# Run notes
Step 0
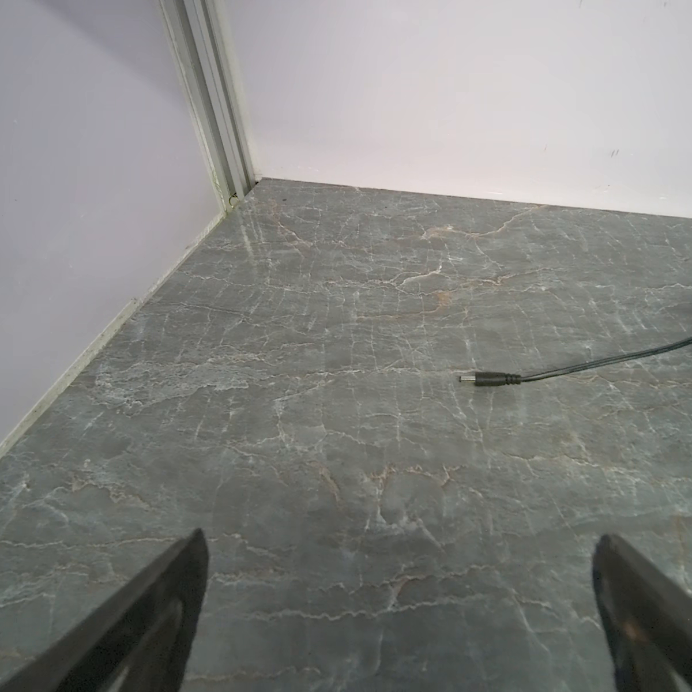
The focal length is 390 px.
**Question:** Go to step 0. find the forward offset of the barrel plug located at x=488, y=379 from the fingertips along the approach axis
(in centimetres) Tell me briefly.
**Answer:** I'd say 14.1 cm.

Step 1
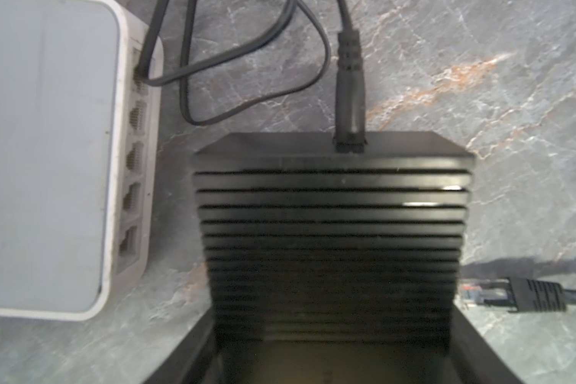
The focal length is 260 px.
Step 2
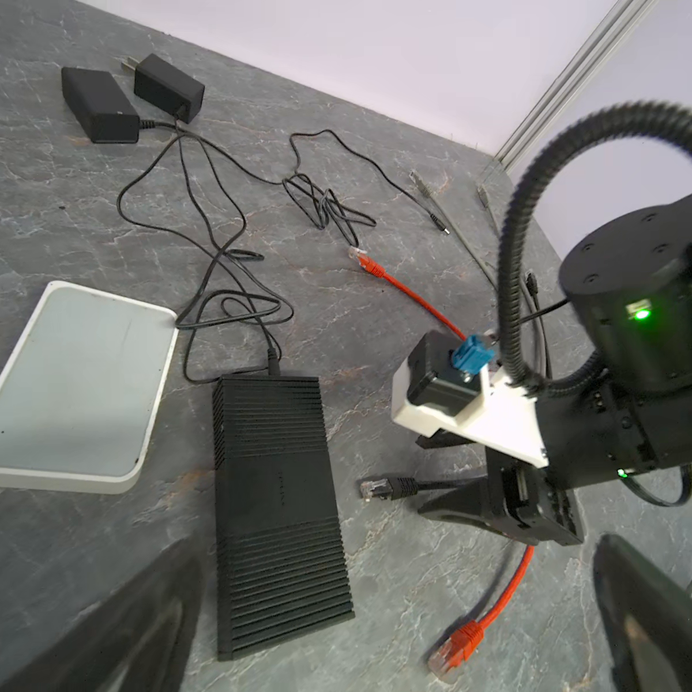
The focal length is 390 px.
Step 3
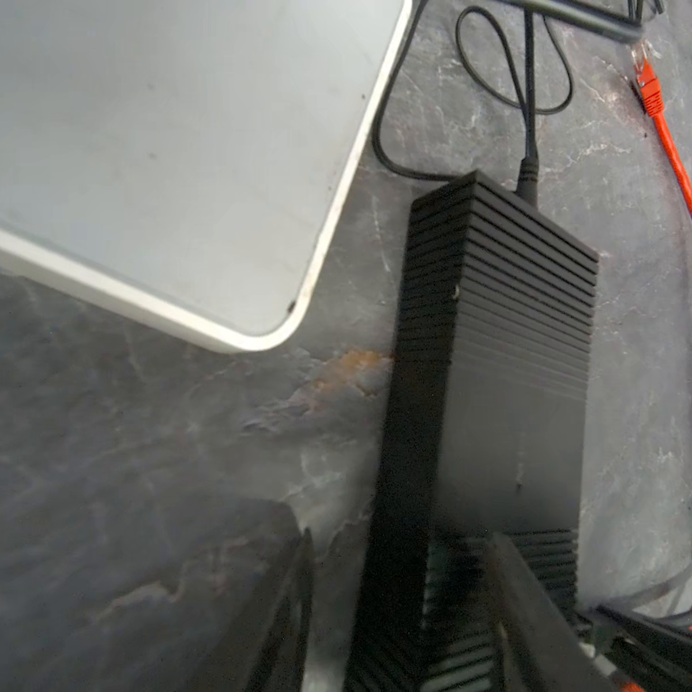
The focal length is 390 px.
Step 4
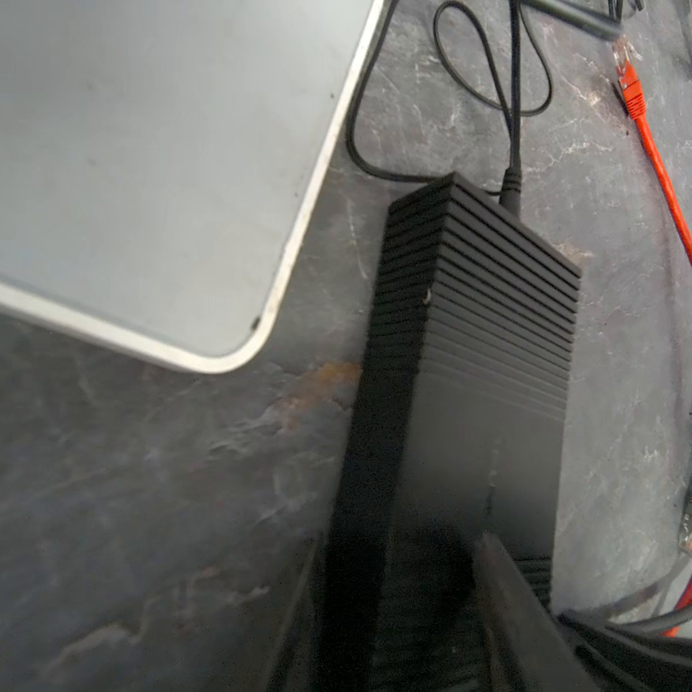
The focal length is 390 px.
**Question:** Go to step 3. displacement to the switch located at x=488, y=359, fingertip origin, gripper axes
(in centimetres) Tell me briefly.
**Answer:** 2.8 cm to the right, 3.5 cm up and 3.2 cm forward.

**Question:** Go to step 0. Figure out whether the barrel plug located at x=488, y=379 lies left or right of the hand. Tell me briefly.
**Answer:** For the barrel plug located at x=488, y=379, it's right.

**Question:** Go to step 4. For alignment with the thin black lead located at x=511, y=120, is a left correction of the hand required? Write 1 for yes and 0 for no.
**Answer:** 0

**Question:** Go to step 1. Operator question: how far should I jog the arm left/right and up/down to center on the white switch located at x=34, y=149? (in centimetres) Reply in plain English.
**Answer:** 9.5 cm to the left and 5.2 cm up to line up with the white switch located at x=34, y=149.

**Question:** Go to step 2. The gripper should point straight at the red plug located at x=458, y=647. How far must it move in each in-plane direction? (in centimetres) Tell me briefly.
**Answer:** Translate 4.7 cm to the right and 19.5 cm down.

